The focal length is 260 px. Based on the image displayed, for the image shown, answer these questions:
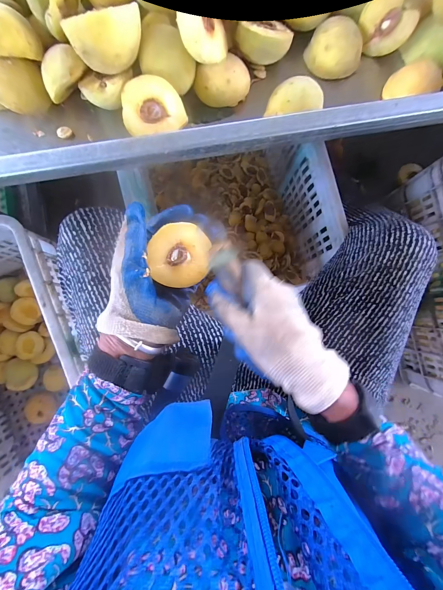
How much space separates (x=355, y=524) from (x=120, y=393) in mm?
192

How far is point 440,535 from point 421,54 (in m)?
0.506

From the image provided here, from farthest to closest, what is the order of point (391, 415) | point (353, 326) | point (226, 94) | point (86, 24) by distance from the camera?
point (391, 415)
point (353, 326)
point (226, 94)
point (86, 24)

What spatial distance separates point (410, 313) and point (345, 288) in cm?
8.5

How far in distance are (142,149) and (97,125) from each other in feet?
0.393

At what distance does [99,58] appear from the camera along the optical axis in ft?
0.860

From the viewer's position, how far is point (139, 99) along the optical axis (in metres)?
0.292

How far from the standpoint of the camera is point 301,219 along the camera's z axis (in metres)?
0.588

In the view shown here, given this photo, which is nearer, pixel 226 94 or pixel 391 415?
pixel 226 94

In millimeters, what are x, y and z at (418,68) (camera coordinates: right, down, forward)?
(228, -262, 306)

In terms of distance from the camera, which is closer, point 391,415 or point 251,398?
point 251,398

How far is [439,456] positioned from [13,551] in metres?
0.932

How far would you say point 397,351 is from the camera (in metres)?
0.350

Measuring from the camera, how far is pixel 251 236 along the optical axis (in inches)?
24.78

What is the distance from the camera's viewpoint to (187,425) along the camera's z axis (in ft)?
0.669

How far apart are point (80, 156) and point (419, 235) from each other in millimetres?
410

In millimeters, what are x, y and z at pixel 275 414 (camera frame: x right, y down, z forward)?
(67, 149, 329)

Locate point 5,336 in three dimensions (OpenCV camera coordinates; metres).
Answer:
(-0.534, 0.102, 0.653)

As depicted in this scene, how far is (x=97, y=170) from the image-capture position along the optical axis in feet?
1.183

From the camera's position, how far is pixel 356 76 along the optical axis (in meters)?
0.358

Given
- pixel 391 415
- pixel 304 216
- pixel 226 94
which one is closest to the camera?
pixel 226 94

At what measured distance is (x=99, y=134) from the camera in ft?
1.099

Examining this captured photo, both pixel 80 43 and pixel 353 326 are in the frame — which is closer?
pixel 80 43
